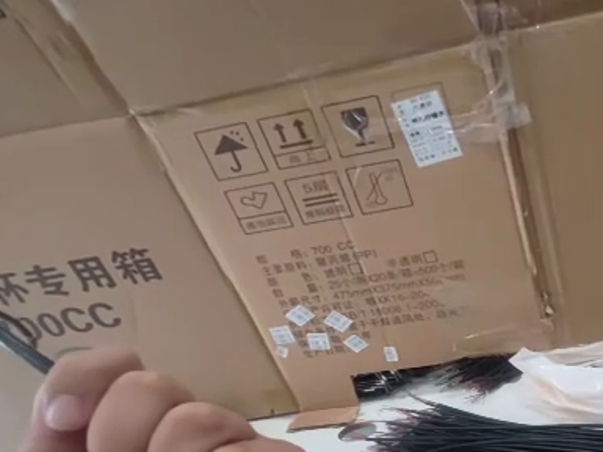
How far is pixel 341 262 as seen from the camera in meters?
0.637

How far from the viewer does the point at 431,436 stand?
0.474 m

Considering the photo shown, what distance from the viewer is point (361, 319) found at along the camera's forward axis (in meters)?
0.643

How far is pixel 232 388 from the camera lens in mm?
722

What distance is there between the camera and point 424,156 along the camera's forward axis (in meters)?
0.582

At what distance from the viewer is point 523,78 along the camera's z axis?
0.548 metres

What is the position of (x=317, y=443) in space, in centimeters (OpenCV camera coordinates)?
(0.1, 34.7, 58.2)

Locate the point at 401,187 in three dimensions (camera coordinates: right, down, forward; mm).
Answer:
(109, -59, 596)

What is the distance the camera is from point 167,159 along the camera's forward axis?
67.9cm

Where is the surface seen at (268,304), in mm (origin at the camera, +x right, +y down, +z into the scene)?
(-46, 129, 679)

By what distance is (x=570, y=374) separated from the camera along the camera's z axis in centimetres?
45.9

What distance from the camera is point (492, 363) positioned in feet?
2.161
